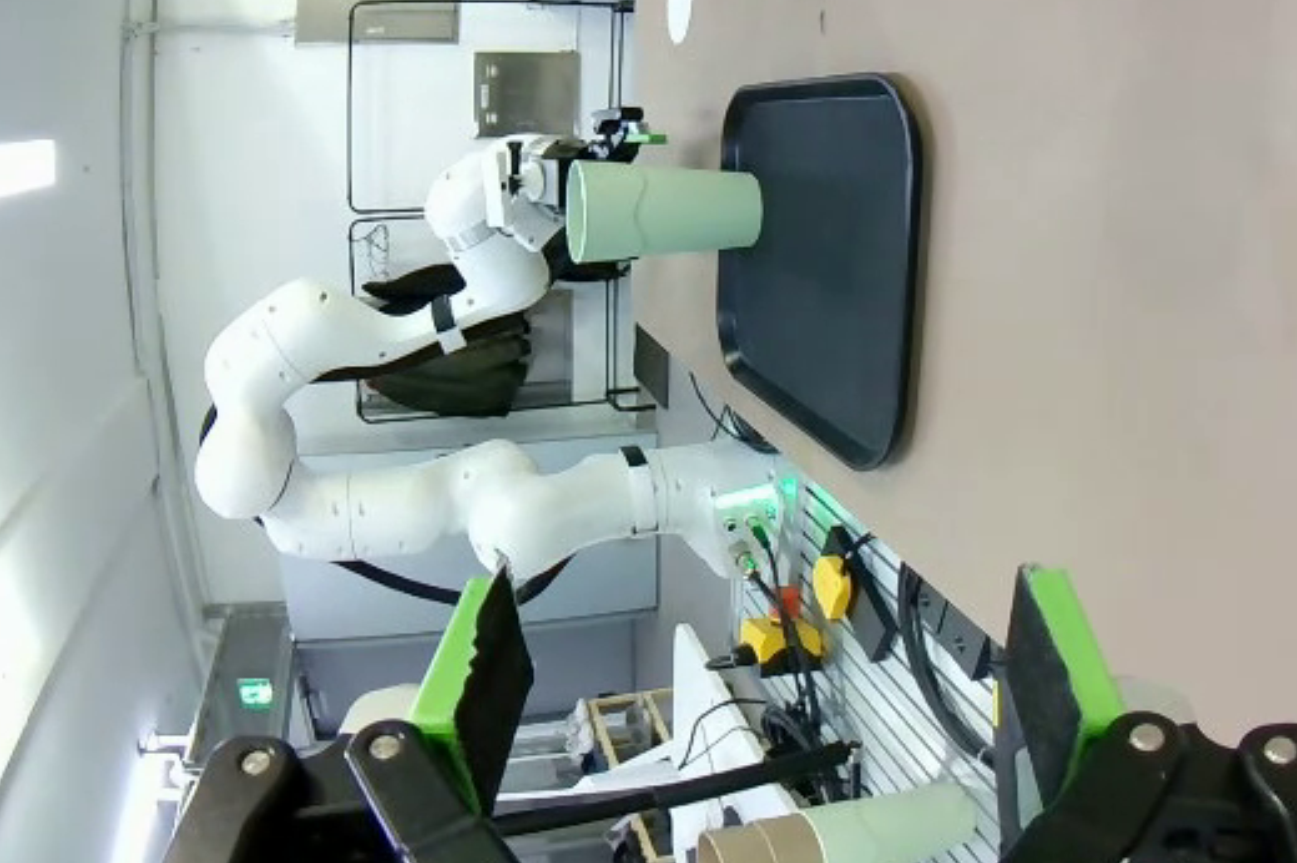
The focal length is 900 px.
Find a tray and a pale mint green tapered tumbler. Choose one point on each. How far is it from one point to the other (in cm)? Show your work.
Tray: pixel (819, 300), depth: about 67.7 cm
Pale mint green tapered tumbler: pixel (629, 213), depth: about 71.7 cm
Difference across the image: about 16.5 cm
Depth difference = 71.7 - 67.7 = 4.0 cm
Total distance = sqrt(difference across the image^2 + depth difference^2) = sqrt(16.5^2 + 4.0^2) = 17.0 cm
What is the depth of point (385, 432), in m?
4.20
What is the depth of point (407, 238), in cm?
418.2
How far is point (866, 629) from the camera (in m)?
0.92
